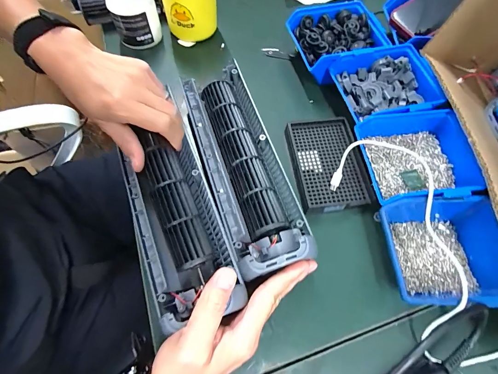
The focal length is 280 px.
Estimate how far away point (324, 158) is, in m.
0.382
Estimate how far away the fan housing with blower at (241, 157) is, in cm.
34.5
